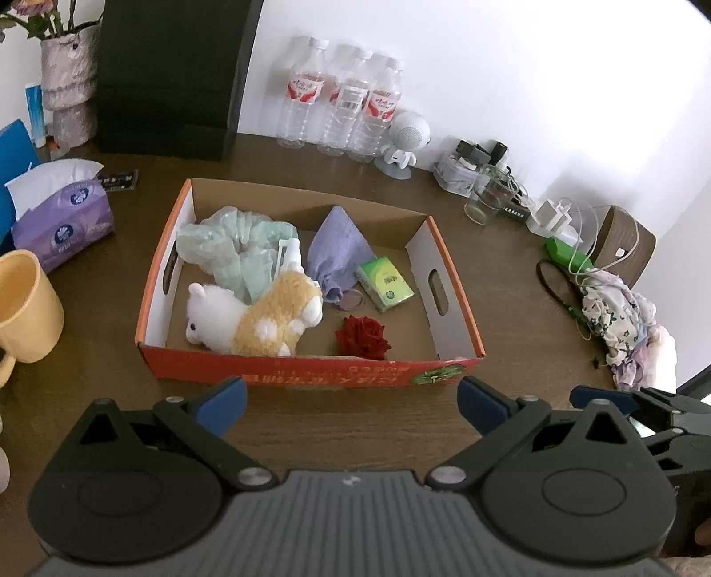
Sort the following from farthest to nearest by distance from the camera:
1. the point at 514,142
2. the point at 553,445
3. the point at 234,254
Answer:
the point at 514,142 → the point at 234,254 → the point at 553,445

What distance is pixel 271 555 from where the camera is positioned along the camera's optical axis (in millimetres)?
39

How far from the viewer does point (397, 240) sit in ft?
1.613

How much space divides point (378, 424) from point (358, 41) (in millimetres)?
614

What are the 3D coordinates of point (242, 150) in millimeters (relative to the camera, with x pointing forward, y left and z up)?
(551, 206, 275)

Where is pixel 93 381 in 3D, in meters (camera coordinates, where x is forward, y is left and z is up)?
(0.250, 0.260, -0.082)

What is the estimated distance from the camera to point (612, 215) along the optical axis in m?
0.669

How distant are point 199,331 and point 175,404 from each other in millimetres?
219

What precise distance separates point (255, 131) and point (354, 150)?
20.9 cm

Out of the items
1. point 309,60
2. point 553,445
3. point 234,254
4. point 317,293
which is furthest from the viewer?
point 309,60

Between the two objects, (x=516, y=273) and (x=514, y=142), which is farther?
(x=514, y=142)

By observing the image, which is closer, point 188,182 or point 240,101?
point 188,182

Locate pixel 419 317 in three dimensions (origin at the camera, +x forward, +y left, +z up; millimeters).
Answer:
(432, -87, -25)

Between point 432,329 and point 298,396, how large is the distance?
0.195 meters

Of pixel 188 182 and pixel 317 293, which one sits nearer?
pixel 317 293

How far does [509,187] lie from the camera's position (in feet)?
1.921

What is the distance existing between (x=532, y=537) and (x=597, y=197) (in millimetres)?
1138

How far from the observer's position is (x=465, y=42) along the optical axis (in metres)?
0.474

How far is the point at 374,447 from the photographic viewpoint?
0.313 meters

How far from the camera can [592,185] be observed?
780 millimetres

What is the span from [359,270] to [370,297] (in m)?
0.036

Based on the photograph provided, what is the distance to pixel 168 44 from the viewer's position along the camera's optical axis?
32.4cm

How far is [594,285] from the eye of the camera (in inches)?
23.41
